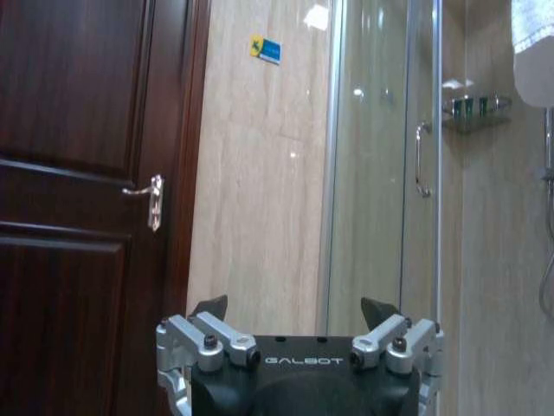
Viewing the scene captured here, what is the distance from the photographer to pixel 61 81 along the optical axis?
3.070 ft

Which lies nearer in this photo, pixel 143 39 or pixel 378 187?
pixel 378 187

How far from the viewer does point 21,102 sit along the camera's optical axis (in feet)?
2.943

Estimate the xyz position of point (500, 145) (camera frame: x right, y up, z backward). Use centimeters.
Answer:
(106.4, 23.8, -132.2)

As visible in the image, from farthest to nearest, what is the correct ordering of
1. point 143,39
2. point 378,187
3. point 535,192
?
point 535,192
point 143,39
point 378,187

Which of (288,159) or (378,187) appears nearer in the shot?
(378,187)

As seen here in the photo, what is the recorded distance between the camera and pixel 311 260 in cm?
110.9

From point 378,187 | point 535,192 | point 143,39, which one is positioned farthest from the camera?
point 535,192

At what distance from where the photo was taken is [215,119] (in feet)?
3.305

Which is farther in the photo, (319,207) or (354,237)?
(319,207)

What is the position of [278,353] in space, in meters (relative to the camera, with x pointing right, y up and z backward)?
(0.000, -0.050, -0.133)

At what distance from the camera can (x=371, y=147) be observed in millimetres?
969

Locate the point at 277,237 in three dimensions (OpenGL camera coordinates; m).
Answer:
(-0.004, -0.074, -1.063)

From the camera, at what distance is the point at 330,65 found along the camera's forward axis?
1.177 meters

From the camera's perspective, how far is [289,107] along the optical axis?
3.633 ft

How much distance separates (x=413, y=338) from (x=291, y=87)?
1062 millimetres

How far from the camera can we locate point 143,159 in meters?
1.006

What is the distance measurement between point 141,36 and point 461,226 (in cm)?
161.6

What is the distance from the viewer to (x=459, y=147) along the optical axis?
4.831 feet

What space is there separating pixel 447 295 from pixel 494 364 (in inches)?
10.89

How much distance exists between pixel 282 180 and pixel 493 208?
3.429 feet

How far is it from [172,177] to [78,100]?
358 mm

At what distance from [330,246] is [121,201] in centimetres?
77.1
